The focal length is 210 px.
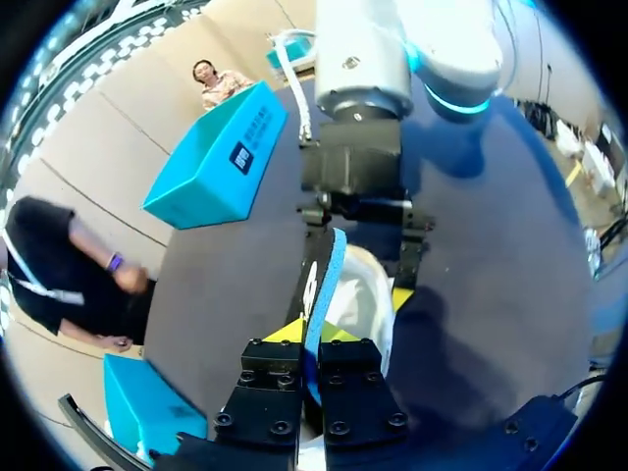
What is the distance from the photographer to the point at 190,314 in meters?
0.36

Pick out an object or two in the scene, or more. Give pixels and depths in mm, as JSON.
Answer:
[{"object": "blue insole", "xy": [329, 266], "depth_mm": 93}]

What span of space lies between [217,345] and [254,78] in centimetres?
266.3

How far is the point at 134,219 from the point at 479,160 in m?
2.00

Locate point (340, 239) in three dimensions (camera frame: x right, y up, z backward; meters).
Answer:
(0.013, 0.000, -0.096)

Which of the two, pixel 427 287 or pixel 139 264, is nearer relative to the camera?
pixel 427 287

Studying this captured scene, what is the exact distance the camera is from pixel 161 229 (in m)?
1.49

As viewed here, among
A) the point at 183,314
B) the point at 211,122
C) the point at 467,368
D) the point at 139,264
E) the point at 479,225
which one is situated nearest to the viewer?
the point at 467,368

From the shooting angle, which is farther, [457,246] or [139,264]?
[139,264]

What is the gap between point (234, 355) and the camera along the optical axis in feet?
0.91

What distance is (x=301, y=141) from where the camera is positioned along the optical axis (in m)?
0.20

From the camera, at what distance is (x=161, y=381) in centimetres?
29.8

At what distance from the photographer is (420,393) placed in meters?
0.16

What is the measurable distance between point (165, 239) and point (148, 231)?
0.633ft

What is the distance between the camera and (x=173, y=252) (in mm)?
485

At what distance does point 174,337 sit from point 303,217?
41.0cm

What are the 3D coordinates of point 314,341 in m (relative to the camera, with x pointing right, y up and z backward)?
(0.001, -0.048, -0.089)

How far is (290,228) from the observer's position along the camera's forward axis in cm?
33.9
